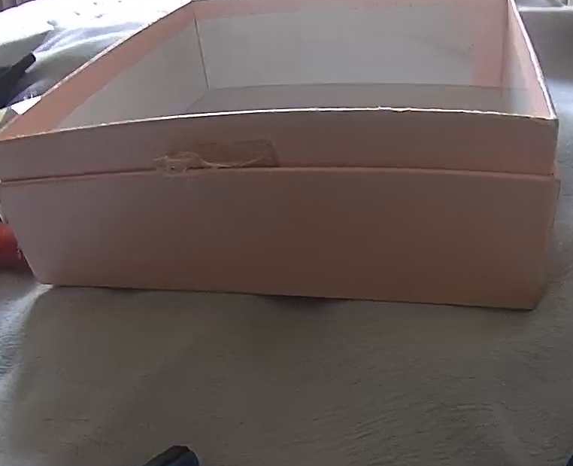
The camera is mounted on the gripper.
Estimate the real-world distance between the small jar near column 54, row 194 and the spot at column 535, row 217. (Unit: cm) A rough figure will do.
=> not in frame
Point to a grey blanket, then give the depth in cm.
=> column 373, row 371, 16 centimetres
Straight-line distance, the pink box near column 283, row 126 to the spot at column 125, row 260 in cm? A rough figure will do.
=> 8
